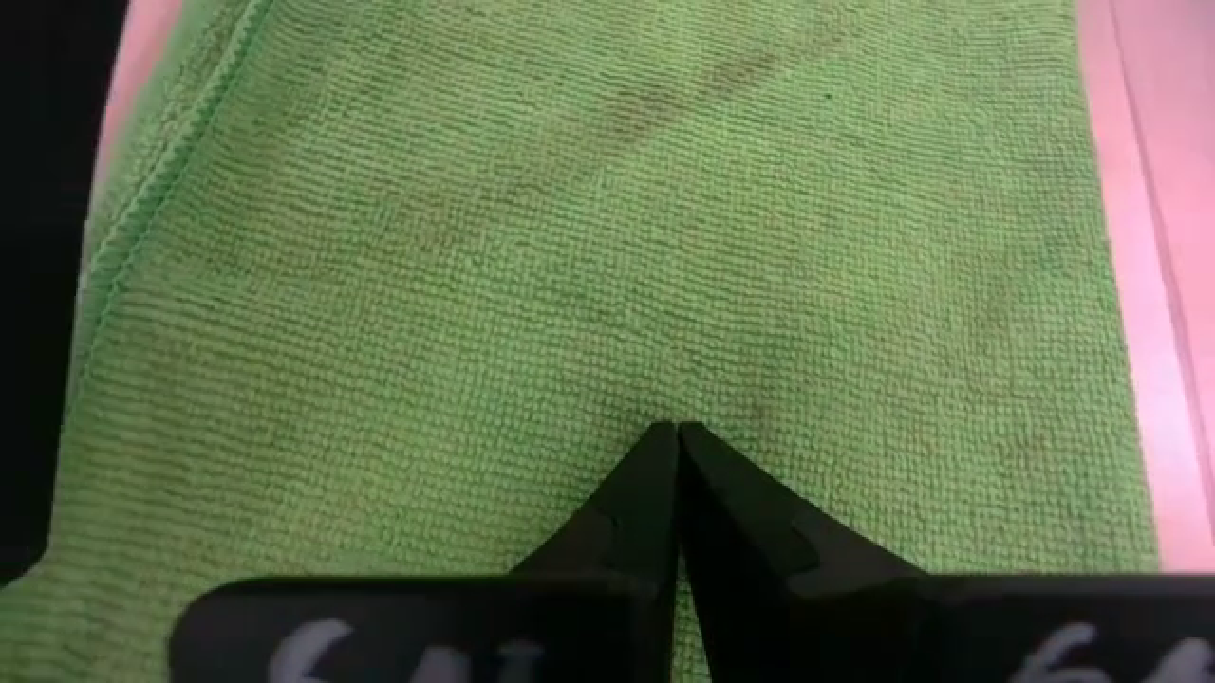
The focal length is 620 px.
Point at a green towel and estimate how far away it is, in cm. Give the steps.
Location: (500, 228)
Edges: (79, 352), (1103, 237)
Size in the image = sqrt((1103 - 79)**2 + (352 - 237)**2) = 1030 px
True size ~ 18.4 cm
Distance = focal length * true size / size in the image = 620 * 18.4 / 1030 = 11.1 cm
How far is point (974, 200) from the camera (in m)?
0.12
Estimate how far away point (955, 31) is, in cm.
13.4
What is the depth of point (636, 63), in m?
0.12
